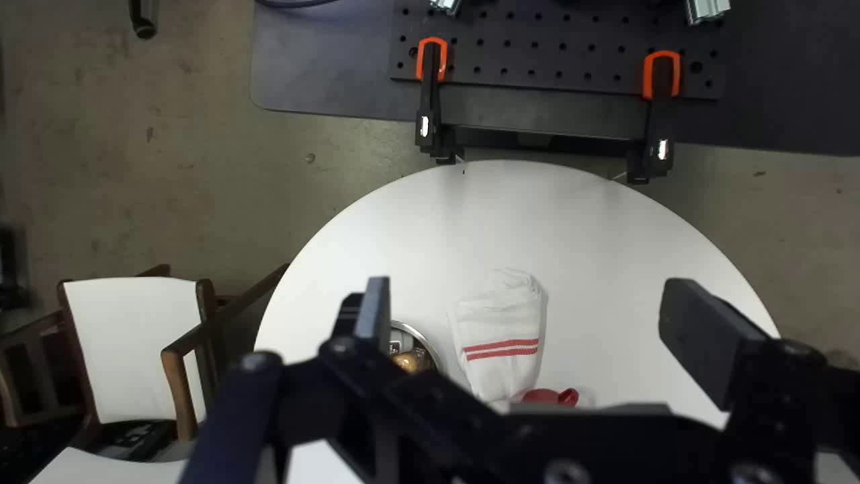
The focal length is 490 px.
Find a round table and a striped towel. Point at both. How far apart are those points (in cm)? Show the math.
Round table: at (538, 214), depth ~ 67.8 cm
Striped towel: at (500, 337), depth ~ 67.5 cm
Offset in the image plane ~ 17.6 cm
Depth offset = 67.8 - 67.5 = 0.3 cm
Distance = sqrt(offset in the image plane**2 + depth offset**2) = sqrt(17.6**2 + 0.3**2) = 17.6 cm
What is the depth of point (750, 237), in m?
1.387
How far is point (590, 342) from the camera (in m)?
0.681
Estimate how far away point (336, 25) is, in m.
0.474
